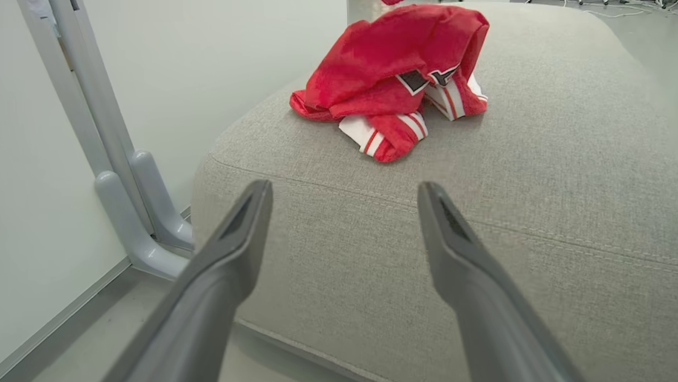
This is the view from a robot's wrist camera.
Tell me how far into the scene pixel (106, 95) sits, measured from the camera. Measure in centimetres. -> Around 51.7 centimetres.
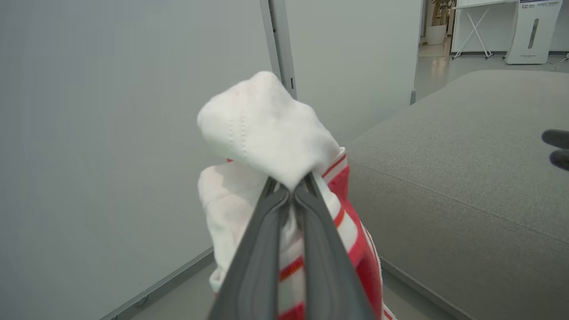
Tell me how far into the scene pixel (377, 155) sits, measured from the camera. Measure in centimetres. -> Around 49.0 centimetres.
